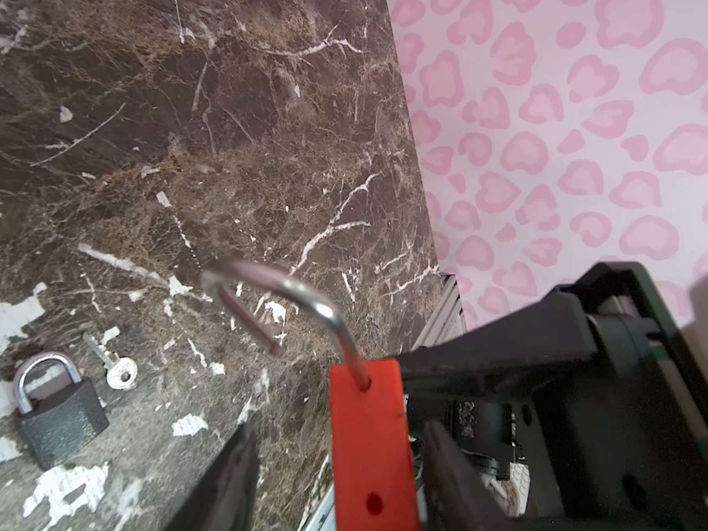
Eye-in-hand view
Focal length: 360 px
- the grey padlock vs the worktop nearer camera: the grey padlock
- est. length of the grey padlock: 5.1 cm
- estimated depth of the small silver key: 21.2 cm
